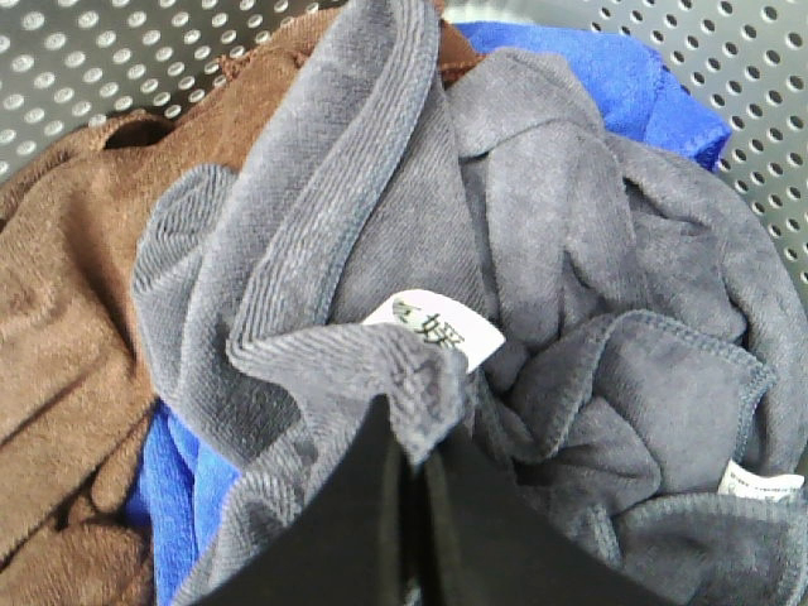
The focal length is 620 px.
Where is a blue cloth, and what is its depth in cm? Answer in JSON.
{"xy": [644, 104], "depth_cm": 22.8}
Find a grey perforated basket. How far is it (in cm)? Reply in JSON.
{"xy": [82, 62], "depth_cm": 17.8}
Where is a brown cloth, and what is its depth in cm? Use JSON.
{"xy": [77, 397], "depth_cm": 20.5}
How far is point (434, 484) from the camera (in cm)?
8.5
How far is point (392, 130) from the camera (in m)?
0.160
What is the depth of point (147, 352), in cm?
17.6
